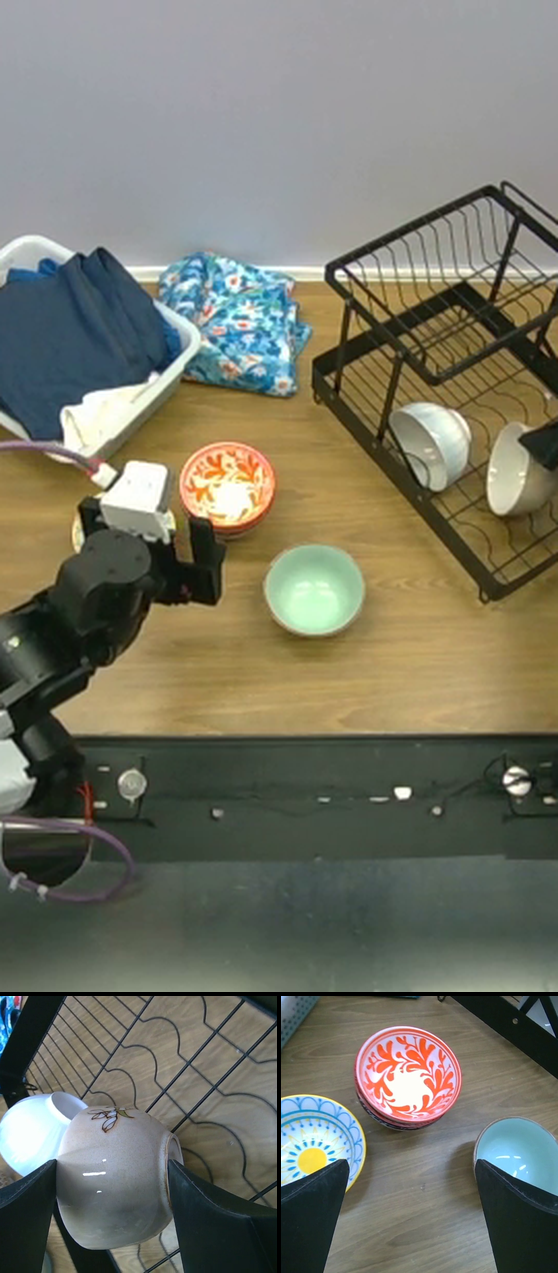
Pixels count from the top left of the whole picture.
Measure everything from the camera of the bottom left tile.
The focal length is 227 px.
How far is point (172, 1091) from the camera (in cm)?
25.4
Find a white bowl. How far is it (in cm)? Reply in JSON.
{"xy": [31, 1131], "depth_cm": 21.6}
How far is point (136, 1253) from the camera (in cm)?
27.1
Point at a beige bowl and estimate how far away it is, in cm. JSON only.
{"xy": [115, 1180], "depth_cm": 12.9}
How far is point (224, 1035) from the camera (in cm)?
22.3
